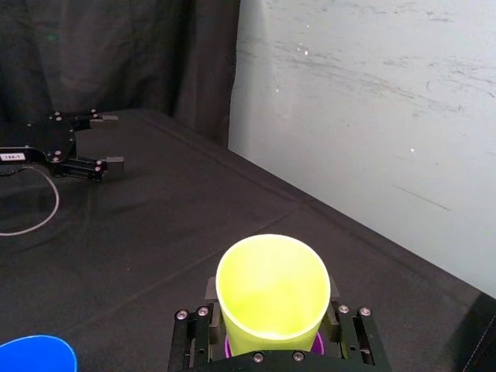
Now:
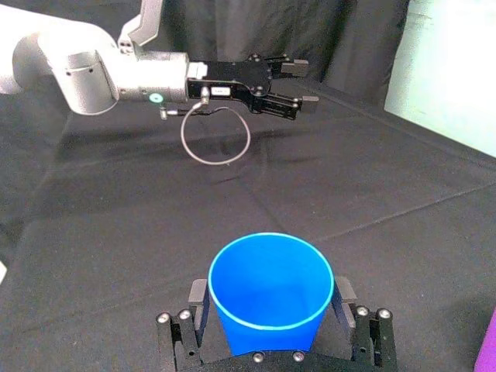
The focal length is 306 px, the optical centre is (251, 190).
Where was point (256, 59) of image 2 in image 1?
[58, 117]
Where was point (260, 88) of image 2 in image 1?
[57, 153]
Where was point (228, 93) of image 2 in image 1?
[22, 158]
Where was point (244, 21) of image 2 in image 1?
[72, 53]
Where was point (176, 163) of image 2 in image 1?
out of view
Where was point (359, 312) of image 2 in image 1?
on the gripper
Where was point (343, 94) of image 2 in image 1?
[184, 127]
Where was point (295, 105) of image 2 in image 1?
[98, 168]
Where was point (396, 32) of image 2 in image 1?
[231, 70]
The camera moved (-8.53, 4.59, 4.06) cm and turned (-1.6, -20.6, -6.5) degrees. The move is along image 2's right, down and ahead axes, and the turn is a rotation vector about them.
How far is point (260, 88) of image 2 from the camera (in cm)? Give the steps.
Same point in image 1: (57, 153)
Lens distortion: small
Without the rotation = (57, 153) rotated by (1.6, 20.6, 6.5) degrees = (191, 137)
Shift in x = 191 - 260 = -69 px
Pixels from centre = 191 - 251 = -60 px
Depth = (focal length * move right - pixels from centre * move ahead) / shift = (306 * (-8.53) - (-60) * 4.06) / (-69) = (-2610.18 - (-243.6)) / (-69) = -2366.58 / (-69) = 34.3 cm
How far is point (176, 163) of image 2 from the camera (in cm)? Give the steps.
Same point in image 1: out of view, so can't triangulate
Depth by eye ~ 43.4 cm
